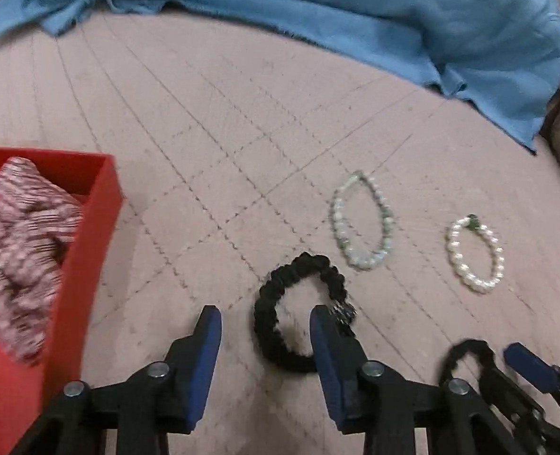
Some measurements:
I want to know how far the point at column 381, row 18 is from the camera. 30.9 centimeters
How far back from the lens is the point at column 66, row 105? 16.7 centimeters
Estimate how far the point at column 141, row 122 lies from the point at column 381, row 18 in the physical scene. 34.9 centimeters
